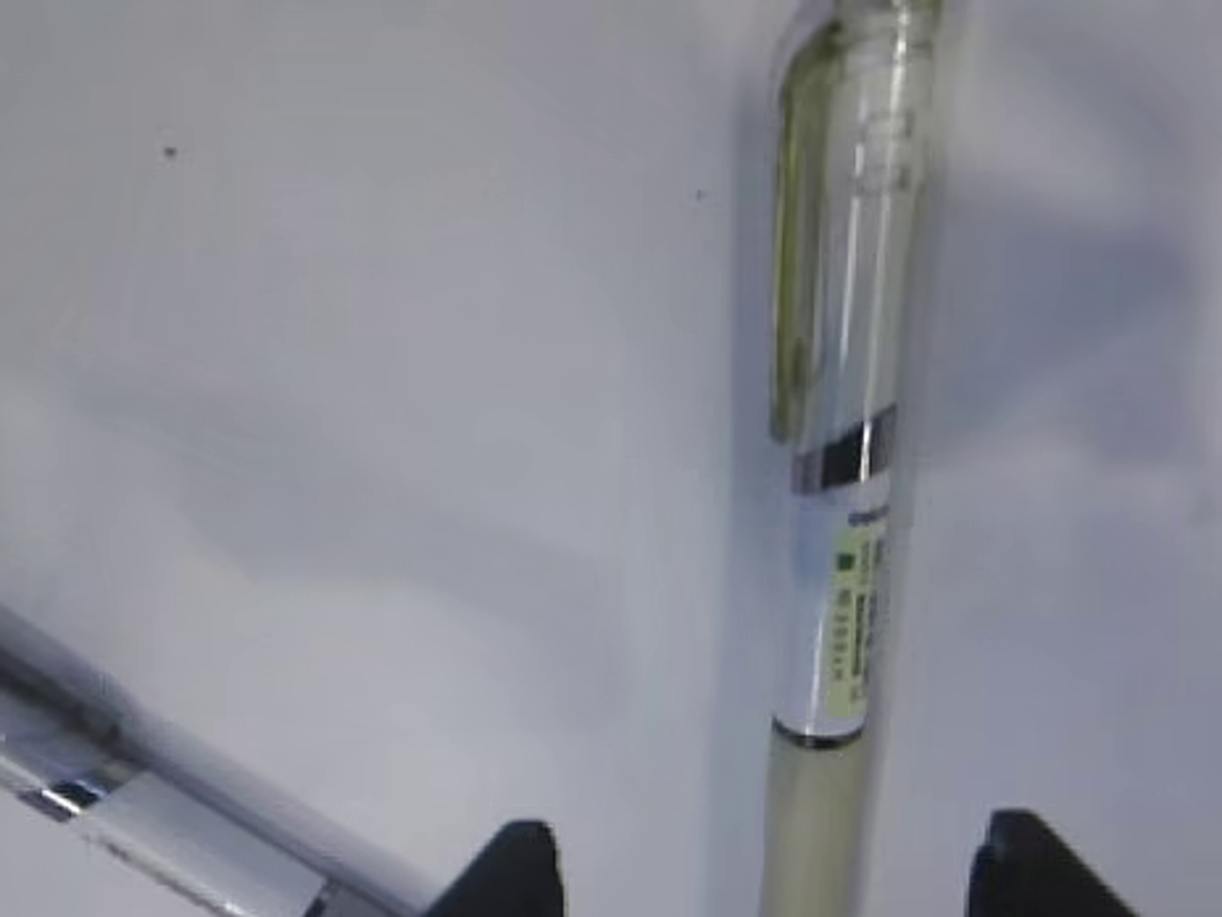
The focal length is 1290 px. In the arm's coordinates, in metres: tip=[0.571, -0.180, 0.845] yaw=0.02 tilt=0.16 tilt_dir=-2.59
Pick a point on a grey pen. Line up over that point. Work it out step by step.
Grey pen: at (1, 725)
Going straight down, the gripper lands at: (795, 634)
Offset right in the image ≈ -0.107 m
Offset up in the image ≈ -0.023 m
Image right, in the arm's axes = (cos(yaw), sin(yaw)) = (cos(0.02), sin(0.02)) = (1.000, 0.020)
Image up, in the arm's axes = (-sin(yaw), cos(yaw)) = (-0.020, 1.000)
Move = offset right · image right + offset up · image up = -0.107 · (1.000, 0.020) + (-0.023) · (-0.020, 1.000) = (-0.107, -0.025) m
New position = tip + move = (0.571, -0.180) + (-0.107, -0.025) = (0.464, -0.205) m
Distance to move = √((-0.107)² + (-0.025)²) = 0.110 m
Lined up already (within 0.02 m)? 0.110 ≥ 0.02, so no
